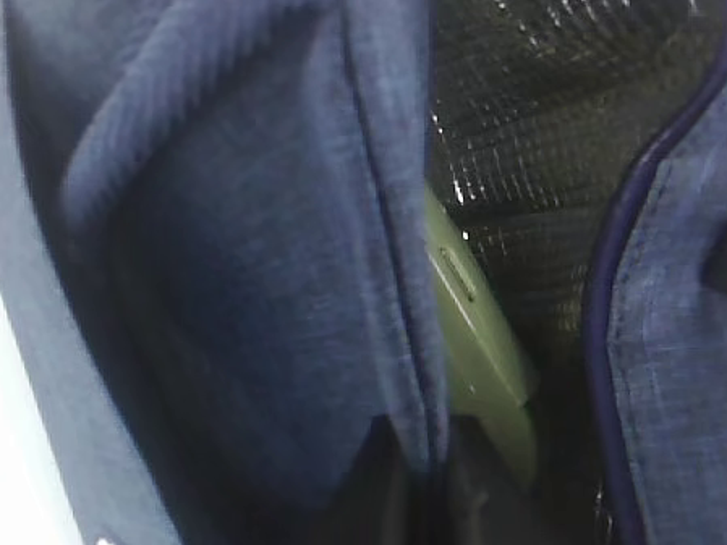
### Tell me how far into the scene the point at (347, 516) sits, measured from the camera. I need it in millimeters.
88 mm

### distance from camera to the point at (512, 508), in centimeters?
8.9 cm

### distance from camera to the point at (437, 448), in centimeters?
10.3 cm

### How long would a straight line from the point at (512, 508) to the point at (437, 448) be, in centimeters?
1.6 cm

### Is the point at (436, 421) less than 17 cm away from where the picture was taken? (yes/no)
yes

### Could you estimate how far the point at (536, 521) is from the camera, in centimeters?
8.6 cm

